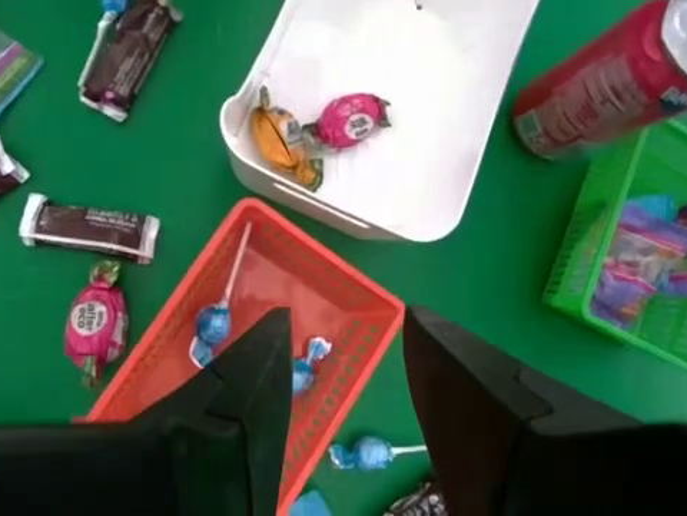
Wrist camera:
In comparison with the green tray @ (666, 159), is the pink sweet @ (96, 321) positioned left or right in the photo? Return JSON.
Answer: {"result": "left"}
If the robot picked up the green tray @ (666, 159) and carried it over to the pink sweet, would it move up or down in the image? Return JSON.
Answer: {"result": "down"}
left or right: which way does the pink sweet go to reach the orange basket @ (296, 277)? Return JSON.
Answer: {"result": "right"}
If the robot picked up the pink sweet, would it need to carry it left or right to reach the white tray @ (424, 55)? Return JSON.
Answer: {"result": "right"}
